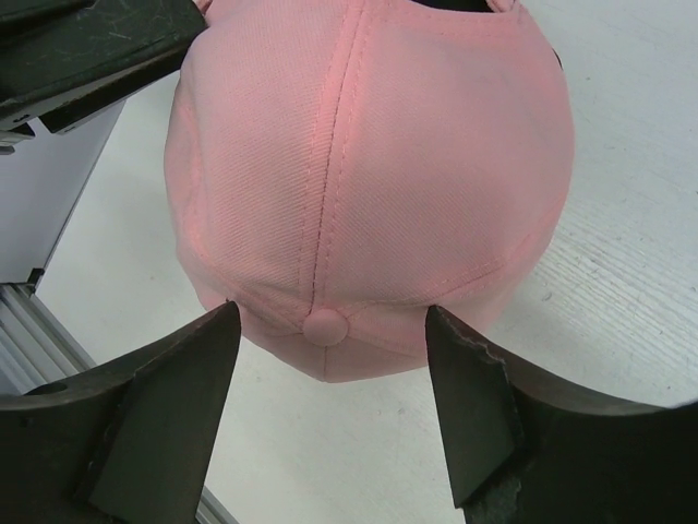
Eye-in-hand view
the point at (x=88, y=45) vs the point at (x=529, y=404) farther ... The point at (x=88, y=45)
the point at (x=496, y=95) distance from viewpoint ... 0.135 metres
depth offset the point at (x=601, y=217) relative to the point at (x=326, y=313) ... 0.171 metres
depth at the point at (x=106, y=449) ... 0.069 metres
